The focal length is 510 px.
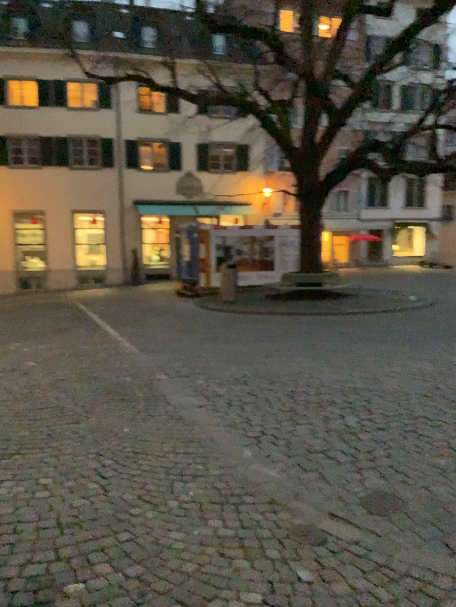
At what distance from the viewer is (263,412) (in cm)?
481

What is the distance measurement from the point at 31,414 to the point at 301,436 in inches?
97.1

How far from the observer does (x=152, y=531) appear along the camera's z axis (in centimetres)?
274

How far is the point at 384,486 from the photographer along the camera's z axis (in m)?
3.33

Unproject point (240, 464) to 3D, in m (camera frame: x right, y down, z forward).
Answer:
(0.09, 1.23, 3.70)

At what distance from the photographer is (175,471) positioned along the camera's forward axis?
3539 mm

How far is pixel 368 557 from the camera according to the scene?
261 centimetres

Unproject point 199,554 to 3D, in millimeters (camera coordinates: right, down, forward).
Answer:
(-138, 1297, 2539)

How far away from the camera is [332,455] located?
12.6 feet

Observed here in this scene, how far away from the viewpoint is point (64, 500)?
305 centimetres

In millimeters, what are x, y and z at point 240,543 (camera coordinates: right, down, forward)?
(68, 1305, 2678)

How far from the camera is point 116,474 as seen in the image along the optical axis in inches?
136

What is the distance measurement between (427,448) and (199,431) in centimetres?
184

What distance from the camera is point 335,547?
2.68 meters
